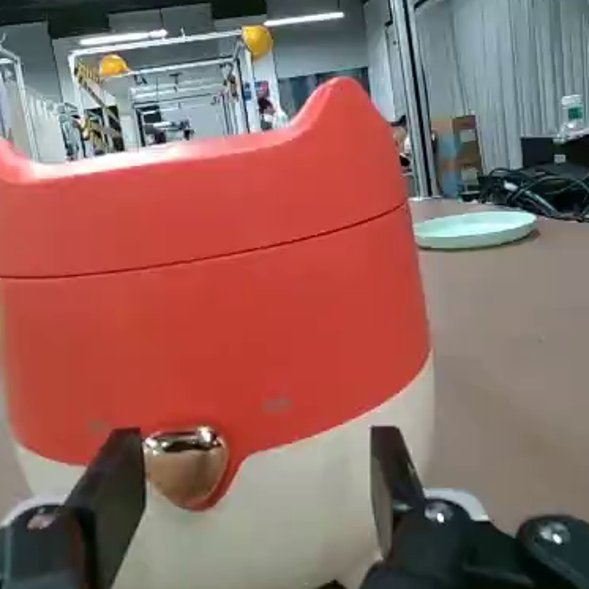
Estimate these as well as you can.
<question>Using the camera on my hand, how far up or down is the small brassy button from where I point?</question>
<answer>down 1.6 cm</answer>
<question>Should the jaws be shifted right to match up with the small brassy button? Answer yes or no.</question>
<answer>no</answer>
<question>how far do the fingers have to go forward to get to the small brassy button</question>
<answer>2.1 cm</answer>
